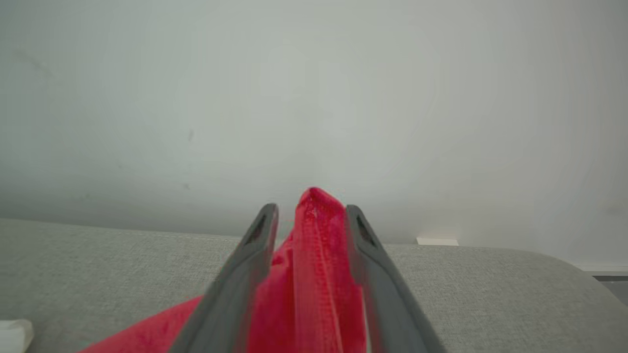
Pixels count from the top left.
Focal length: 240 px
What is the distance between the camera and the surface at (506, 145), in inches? 11.1 in
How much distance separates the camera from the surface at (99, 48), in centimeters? 23.9 cm
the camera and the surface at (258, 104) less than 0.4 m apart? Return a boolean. true
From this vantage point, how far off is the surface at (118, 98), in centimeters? 27.4 cm
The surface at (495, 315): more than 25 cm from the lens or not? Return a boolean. false
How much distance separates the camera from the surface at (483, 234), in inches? 15.2 in
